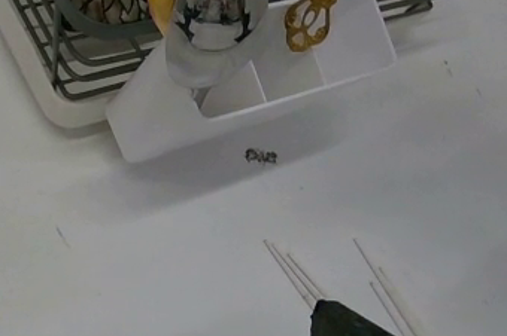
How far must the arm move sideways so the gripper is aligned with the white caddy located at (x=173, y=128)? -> That's 0.5cm right.
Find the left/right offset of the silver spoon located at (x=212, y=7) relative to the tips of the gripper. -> My estimate is 1.9cm right.
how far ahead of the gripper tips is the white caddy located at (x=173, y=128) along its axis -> Approximately 15.7cm.
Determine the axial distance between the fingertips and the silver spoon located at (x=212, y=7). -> Approximately 11.2cm.
